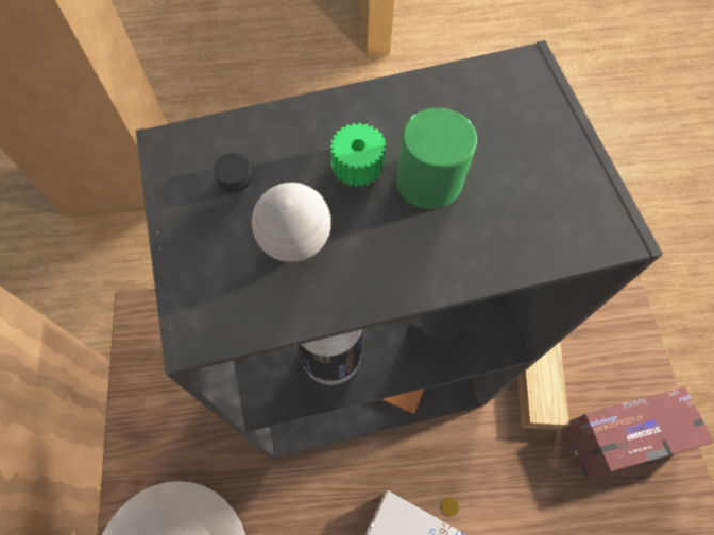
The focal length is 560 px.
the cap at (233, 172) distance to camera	0.330 meters
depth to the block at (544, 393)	0.705 meters
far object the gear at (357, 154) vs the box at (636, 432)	The box
